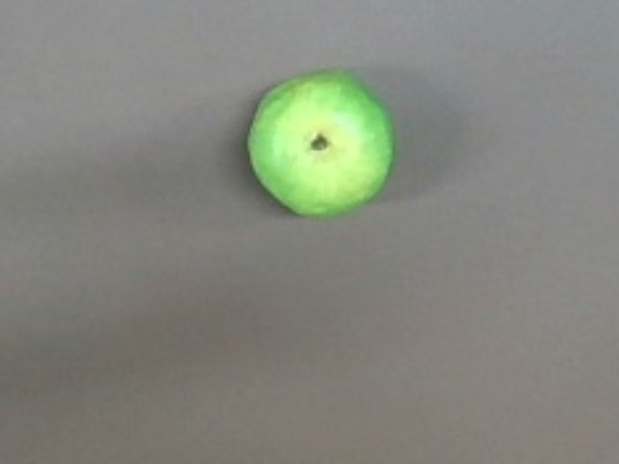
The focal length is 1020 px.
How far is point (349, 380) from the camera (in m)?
0.61
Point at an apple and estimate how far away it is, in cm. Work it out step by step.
Position in the image: (320, 141)
Edge pixels: (252, 158), (391, 130)
Size in the image = √((391 − 252)² + (158 − 130)²) = 142 px
True size ≈ 7.4 cm
Depth = focal length × true size ÷ size in the image = 1020 × 7.4 ÷ 142 = 53.2 cm
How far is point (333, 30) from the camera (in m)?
0.58
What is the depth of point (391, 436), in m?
0.62
